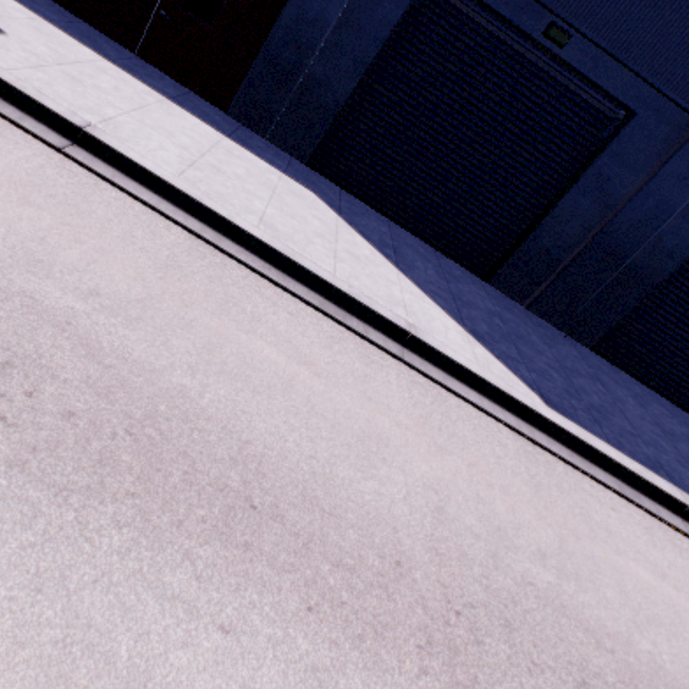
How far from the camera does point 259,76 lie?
428 inches

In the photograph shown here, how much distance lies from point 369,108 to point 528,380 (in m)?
6.50

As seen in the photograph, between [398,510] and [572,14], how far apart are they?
10187 millimetres

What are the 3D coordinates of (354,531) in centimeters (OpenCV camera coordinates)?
(4, 142, 454)

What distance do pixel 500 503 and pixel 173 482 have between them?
3.83 metres

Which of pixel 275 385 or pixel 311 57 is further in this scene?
pixel 311 57

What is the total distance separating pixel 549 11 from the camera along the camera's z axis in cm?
1062

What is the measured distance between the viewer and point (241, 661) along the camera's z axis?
318 cm

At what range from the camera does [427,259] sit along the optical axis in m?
11.7

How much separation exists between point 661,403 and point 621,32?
8086 mm

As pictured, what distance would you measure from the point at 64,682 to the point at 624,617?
5444 mm

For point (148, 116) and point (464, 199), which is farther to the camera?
point (464, 199)

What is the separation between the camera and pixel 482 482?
6.45m

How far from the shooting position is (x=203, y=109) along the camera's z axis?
1044 centimetres

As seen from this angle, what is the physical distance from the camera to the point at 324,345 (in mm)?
6603

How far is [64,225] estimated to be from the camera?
16.8ft

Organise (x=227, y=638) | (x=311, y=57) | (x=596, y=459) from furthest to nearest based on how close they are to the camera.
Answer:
(x=311, y=57)
(x=596, y=459)
(x=227, y=638)

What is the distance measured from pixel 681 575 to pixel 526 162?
26.7 feet

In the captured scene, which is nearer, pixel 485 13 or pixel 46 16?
pixel 46 16

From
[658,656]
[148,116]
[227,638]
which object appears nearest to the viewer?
[227,638]

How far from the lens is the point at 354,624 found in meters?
3.87

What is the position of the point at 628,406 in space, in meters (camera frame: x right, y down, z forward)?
(5.39, 1.13, 11.88)

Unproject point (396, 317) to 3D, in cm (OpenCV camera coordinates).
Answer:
(66, -41, 788)
